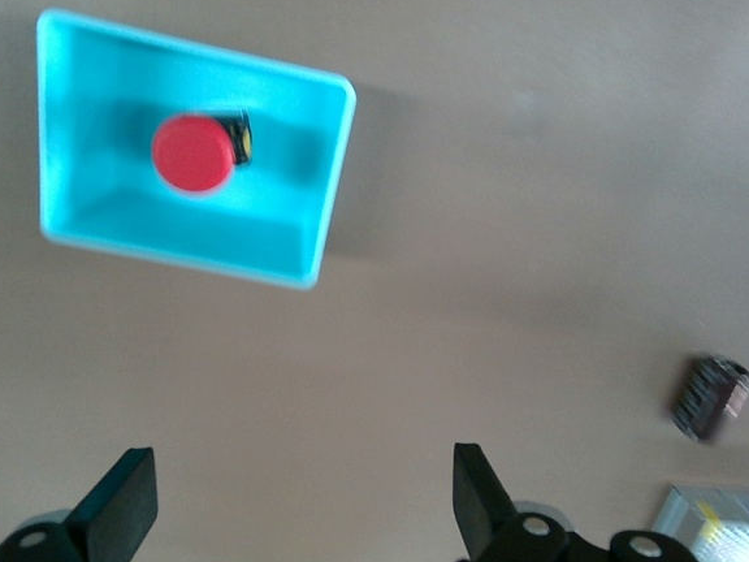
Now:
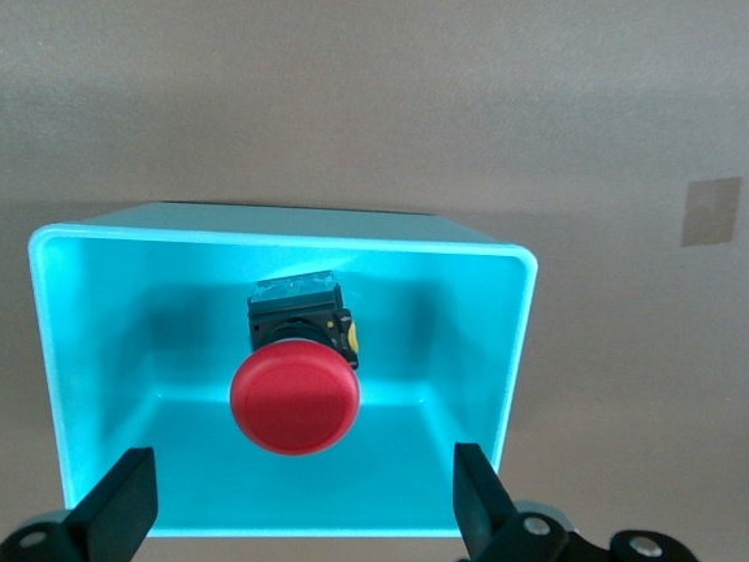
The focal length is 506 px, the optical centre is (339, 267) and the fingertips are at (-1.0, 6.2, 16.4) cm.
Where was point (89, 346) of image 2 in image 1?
[69, 111]
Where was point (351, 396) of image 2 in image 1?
[227, 162]
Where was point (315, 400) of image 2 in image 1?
[203, 158]
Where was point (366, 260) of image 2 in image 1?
[272, 106]
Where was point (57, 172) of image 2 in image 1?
[61, 0]
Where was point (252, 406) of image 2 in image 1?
[164, 153]
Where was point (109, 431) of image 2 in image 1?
[76, 182]
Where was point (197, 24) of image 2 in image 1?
out of view
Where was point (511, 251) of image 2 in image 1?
[341, 82]
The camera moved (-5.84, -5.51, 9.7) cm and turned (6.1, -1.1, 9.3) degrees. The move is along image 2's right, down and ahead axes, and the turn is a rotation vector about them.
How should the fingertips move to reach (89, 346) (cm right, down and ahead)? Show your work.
In image 1: (69, 111)
Lens distortion: small
With the camera's turn undone = (69, 111) rotated by (-6.1, 1.1, -9.3) degrees = (70, 212)
Disparity in y = 212 - 346 = -134 px
Pixels from centre = 212 - 267 = -55 px
Depth = (focal length × move down - pixels from centre × move ahead) / disparity = (506 × (-5.51) - (-55) × 9.7) / (-134) = (-2788.06 - (-533.5)) / (-134) = -2254.56 / (-134) = 16.8 cm
Right of the camera = (x - centre x) × depth / focal length = (89 - 339) × 16.8 / 506 = -8.3 cm
Down from the camera = (y - centre y) × depth / focal length = (346 - 267) × 16.8 / 506 = 2.6 cm
Offset = (right, down, depth) - fingertips = (-8.3, 2.6, 16.8) - (-1.0, 6.2, 16.4) = (-7.3, -3.6, 0.4) cm
Would the fingertips close on that exact spot? no
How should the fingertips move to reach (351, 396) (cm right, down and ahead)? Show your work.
In image 1: (227, 162)
Lens distortion: small
With the camera's turn undone = (227, 162) rotated by (-6.1, 1.1, -9.3) degrees = (228, 235)
Disparity in y = 235 - 396 = -161 px
Pixels from centre = 235 - 267 = -32 px
Depth = (focal length × move down - pixels from centre × move ahead) / disparity = (506 × (-5.51) - (-32) × 9.7) / (-161) = (-2788.06 - (-310.4)) / (-161) = -2477.66 / (-161) = 15.4 cm
Right of the camera = (x - centre x) × depth / focal length = (351 - 339) × 15.4 / 506 = 0.4 cm
Down from the camera = (y - centre y) × depth / focal length = (396 - 267) × 15.4 / 506 = 3.9 cm
Offset = (right, down, depth) - fingertips = (0.4, 3.9, 15.4) - (-1.0, 6.2, 16.4) = (1.4, -2.3, -1.0) cm
Would the fingertips close on that exact spot? no
